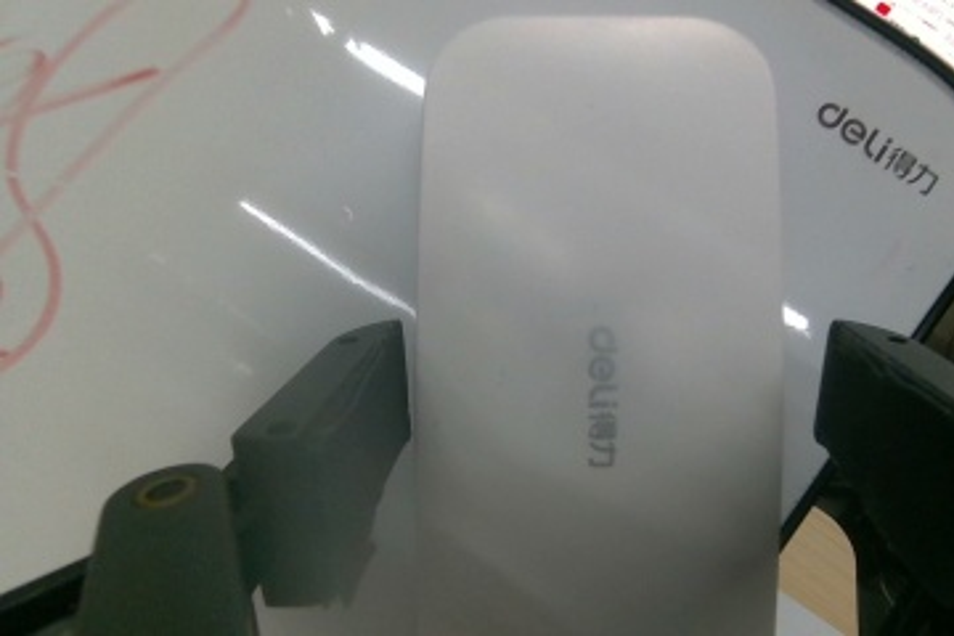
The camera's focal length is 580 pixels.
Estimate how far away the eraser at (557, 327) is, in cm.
9.0
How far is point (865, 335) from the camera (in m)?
0.088
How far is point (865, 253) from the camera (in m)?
0.124
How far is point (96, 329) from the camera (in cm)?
12.3
